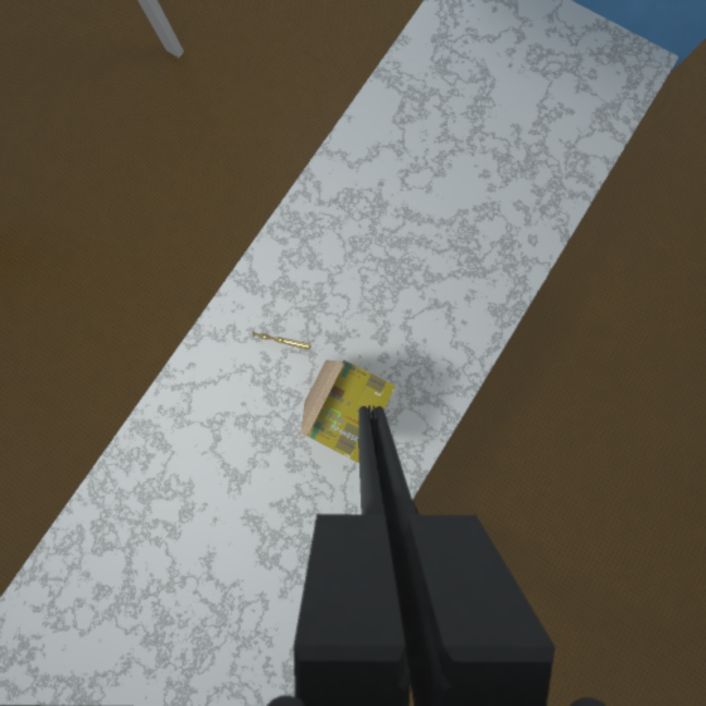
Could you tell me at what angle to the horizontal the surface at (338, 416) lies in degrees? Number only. 0
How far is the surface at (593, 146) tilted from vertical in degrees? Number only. 90
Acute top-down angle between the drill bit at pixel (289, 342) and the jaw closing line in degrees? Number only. 13
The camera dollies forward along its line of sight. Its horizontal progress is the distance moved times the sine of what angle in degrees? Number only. 6
